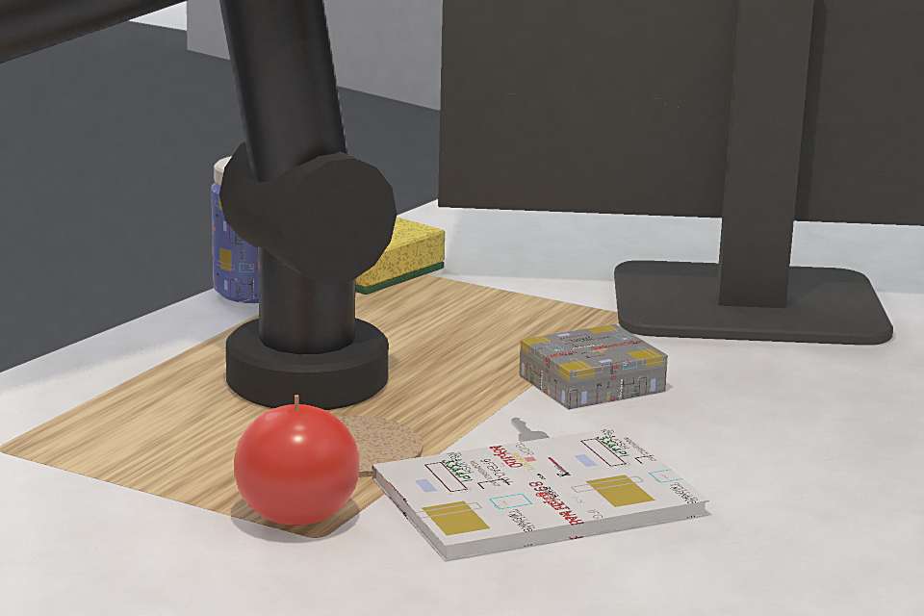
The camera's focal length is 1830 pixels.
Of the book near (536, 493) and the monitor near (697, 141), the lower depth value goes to the book.
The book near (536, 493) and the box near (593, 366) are 0.2 m apart.
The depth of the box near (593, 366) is 1.3 m.
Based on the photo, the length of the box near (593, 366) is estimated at 0.1 m.
